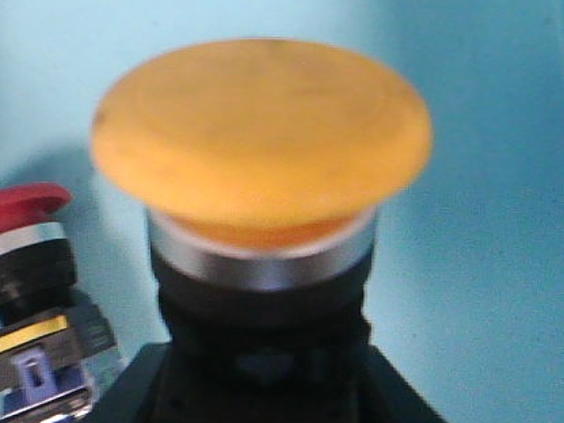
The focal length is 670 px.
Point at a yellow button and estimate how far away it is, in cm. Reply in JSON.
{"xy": [259, 136], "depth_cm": 8.4}
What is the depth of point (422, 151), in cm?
9.0
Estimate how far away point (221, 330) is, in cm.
9.2
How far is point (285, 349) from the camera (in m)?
0.092
